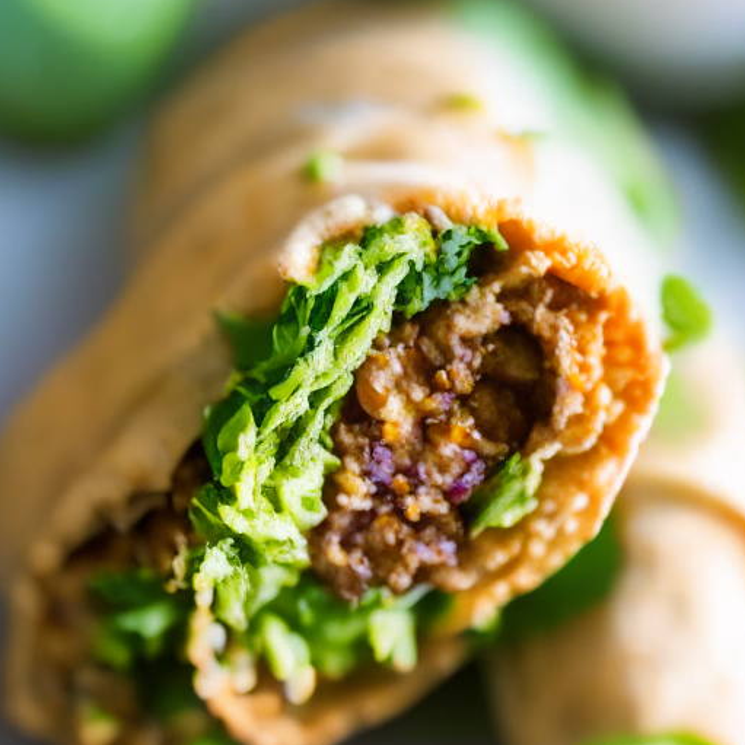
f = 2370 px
Determine whether the spot at (x=72, y=32) or the ground meat filling at (x=449, y=424) is closer to the camera.
A: the ground meat filling at (x=449, y=424)
B: the spot at (x=72, y=32)
Answer: A
Tell me the distance from the viewpoint to the spot at (x=579, y=443).
A: 22.7 centimetres
B: 14.1 centimetres
C: 36.4 centimetres
D: 58.5 centimetres
Answer: A
Please tell me whether the spot at (x=161, y=391) or the spot at (x=452, y=25) is farther from the camera.
A: the spot at (x=452, y=25)
B: the spot at (x=161, y=391)
Answer: A
How long would a straight line from the ground meat filling at (x=449, y=424) to the spot at (x=452, y=25) be?
A: 15.5 centimetres
B: 51.0 centimetres
C: 28.1 centimetres
D: 8.6 centimetres
Answer: D
